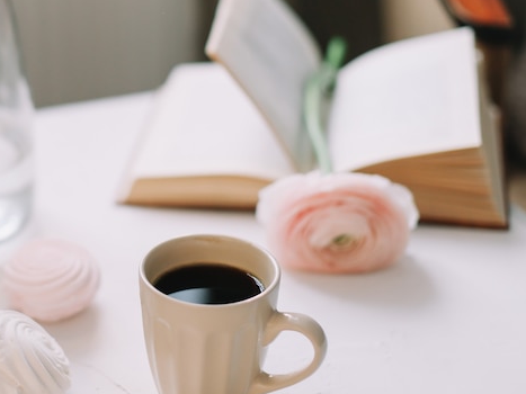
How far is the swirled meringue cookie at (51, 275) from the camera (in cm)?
77.1
